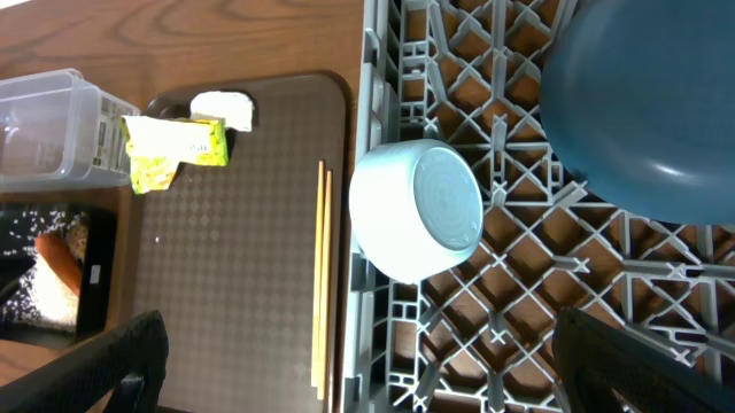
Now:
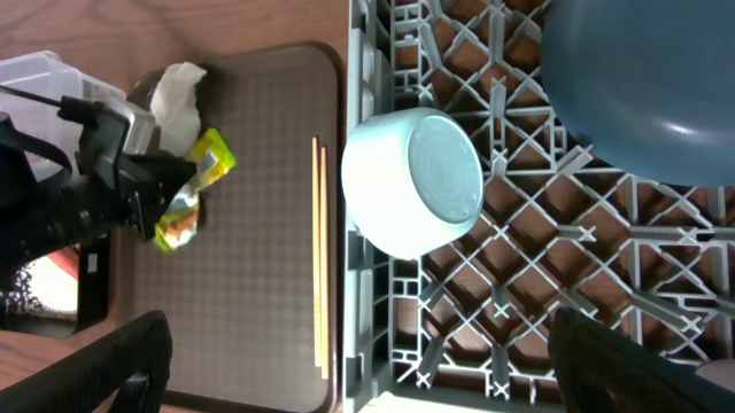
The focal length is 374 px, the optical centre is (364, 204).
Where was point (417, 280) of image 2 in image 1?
[416, 304]
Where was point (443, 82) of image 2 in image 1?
[448, 114]
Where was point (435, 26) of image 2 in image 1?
[441, 63]
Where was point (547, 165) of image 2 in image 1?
[544, 198]
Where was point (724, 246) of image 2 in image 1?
[712, 282]
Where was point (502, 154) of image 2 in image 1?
[502, 186]
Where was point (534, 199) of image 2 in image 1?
[531, 229]
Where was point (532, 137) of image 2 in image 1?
[530, 170]
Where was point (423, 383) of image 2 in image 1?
[419, 407]
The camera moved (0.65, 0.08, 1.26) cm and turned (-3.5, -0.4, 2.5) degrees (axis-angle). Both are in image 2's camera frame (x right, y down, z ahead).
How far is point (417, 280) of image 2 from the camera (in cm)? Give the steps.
Match in image 1: (416, 304)
Lens distortion: small
Corrected for the turn = (416, 304) rotated by (3.5, 0.4, -2.5) degrees = (422, 278)
Shift in x = 422 - 417 = 5 px, too small to triangulate
Estimated depth ≈ 34.8 cm
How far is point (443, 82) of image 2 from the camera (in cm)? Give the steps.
Match in image 1: (448, 114)
Lens distortion: small
Corrected for the turn = (448, 114) rotated by (3.5, 0.4, -2.5) degrees = (448, 86)
Shift in x = 448 - 443 = 5 px, too small to triangulate
Estimated depth ≈ 36.0 cm
